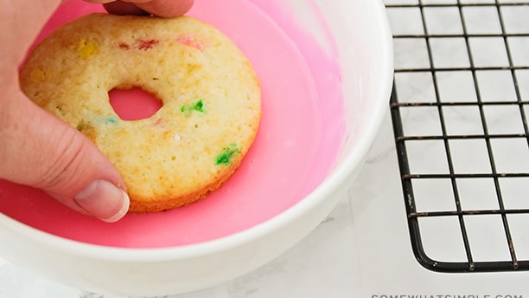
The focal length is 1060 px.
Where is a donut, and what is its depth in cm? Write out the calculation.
Position in the image: (166, 74)
Edges: (41, 42), (247, 150)
Apparent size = √((247 - 41)² + (150 - 42)²) = 233 px
Physical size ≈ 7.6 cm
Distance = focal length · physical size / apparent size = 1060 · 7.6 / 233 = 34.6 cm
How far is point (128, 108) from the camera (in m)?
0.362
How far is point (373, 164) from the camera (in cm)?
36.3
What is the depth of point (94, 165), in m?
0.302
